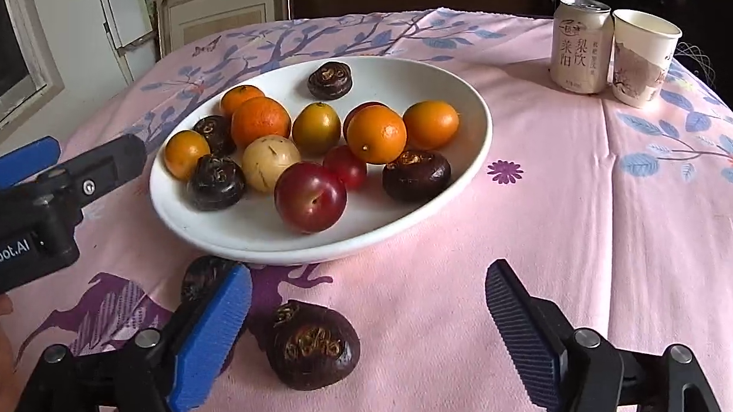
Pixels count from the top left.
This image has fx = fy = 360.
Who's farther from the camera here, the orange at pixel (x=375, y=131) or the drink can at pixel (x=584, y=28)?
the drink can
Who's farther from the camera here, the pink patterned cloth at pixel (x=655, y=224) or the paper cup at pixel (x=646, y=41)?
the paper cup
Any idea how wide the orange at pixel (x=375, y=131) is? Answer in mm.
35 mm
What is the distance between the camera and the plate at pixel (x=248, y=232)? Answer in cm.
21.8 cm
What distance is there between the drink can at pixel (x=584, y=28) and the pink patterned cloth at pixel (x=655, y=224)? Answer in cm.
19.5 cm
